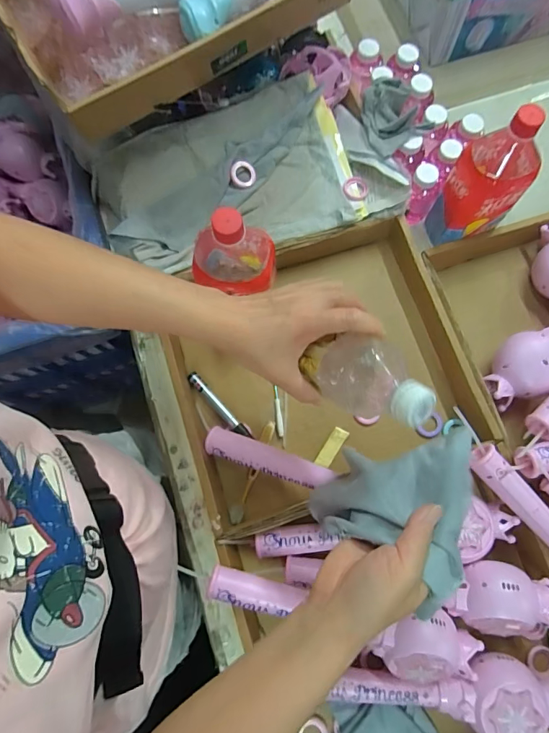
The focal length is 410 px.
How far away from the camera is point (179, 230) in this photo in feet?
1.99

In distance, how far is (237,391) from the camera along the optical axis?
0.59m

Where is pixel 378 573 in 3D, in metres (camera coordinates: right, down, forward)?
(0.074, 0.147, 0.284)

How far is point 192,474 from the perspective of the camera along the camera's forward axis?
22.01 inches

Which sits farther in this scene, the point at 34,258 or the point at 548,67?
the point at 548,67

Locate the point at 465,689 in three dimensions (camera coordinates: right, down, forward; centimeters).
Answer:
(21.3, 35.8, 43.6)

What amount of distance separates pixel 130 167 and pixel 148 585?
542 millimetres

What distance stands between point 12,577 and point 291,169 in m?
0.59

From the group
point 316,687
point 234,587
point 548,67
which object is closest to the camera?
point 316,687

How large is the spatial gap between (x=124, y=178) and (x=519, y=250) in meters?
0.59

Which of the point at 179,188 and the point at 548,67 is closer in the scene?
the point at 179,188

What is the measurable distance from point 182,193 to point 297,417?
362 millimetres

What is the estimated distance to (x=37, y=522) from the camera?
263 millimetres

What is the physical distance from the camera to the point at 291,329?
0.34 metres

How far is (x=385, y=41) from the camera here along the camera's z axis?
84.2cm

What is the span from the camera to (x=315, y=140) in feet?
2.05

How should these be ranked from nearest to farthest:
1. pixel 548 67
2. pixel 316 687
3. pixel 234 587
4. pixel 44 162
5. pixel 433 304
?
pixel 316 687, pixel 234 587, pixel 433 304, pixel 548 67, pixel 44 162

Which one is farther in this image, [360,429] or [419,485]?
[360,429]

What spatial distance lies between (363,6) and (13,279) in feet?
2.92

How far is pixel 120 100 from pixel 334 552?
0.53 m

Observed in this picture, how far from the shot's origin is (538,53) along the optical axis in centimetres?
72.6

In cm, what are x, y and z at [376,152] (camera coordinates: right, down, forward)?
(14.7, -30.3, 59.9)

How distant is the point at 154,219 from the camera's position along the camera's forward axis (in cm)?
60.7
